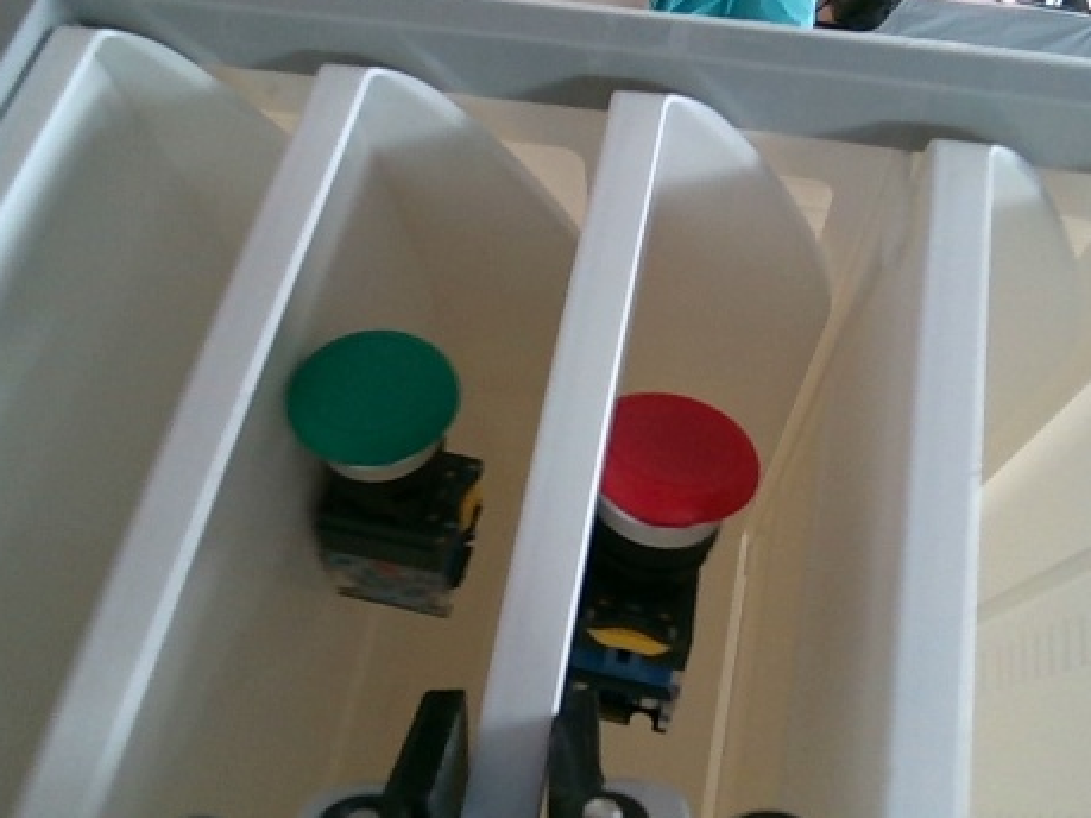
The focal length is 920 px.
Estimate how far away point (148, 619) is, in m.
0.157
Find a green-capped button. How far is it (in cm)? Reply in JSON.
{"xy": [374, 412], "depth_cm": 20.4}
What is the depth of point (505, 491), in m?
0.271
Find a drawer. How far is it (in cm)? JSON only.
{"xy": [600, 410], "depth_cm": 16.6}
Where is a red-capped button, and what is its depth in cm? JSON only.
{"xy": [676, 469], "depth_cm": 19.3}
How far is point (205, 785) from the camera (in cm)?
19.2
